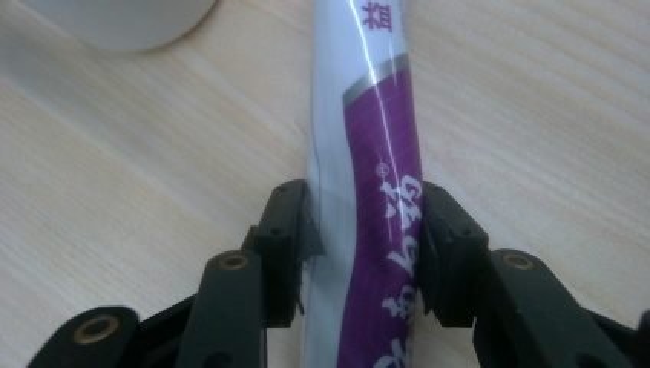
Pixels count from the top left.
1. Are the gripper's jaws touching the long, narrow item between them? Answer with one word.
Yes
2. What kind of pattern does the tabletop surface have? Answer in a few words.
Light wood grain
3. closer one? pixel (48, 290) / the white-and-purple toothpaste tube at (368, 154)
The white-and-purple toothpaste tube at (368, 154).
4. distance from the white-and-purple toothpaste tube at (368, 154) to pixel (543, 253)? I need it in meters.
0.076 m.
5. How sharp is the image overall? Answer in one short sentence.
The image is somewhat soft and slightly blurry.
